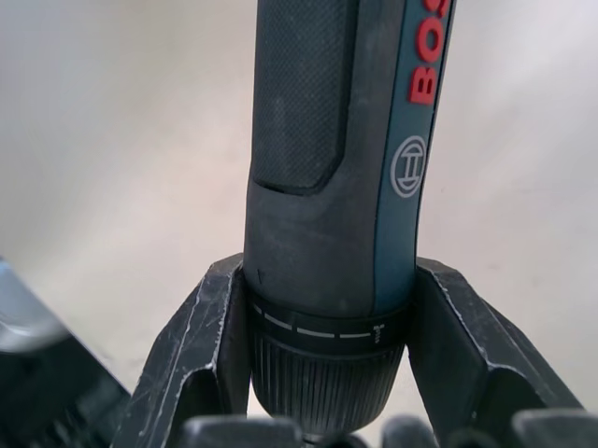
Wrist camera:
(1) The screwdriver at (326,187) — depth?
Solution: 6 centimetres
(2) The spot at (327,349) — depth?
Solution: 7 centimetres
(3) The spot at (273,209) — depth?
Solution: 7 centimetres
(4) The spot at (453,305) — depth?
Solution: 7 centimetres
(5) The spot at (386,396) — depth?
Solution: 9 centimetres
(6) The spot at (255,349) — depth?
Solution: 8 centimetres
